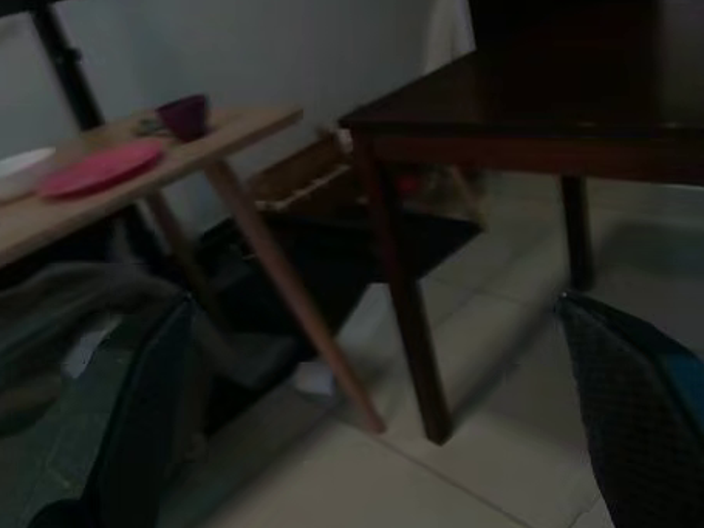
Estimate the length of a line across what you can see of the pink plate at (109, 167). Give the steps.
Physical span ~ 18.8 cm
Edges: (40, 195), (162, 146)
Span in pixels = sqrt((162 - 40)**2 + (195 - 146)**2) = 131 px
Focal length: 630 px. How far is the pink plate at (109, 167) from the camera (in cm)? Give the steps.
Depth = focal length * physical span / span in pixels = 630 * 18.8 / 131 = 90.4 cm
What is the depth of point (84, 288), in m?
1.145
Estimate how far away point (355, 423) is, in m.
1.217
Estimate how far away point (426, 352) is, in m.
1.036
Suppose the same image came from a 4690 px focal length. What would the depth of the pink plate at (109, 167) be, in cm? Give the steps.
Depth = focal length * physical span / span in pixels = 4690 * 18.8 / 131 = 673.1 cm
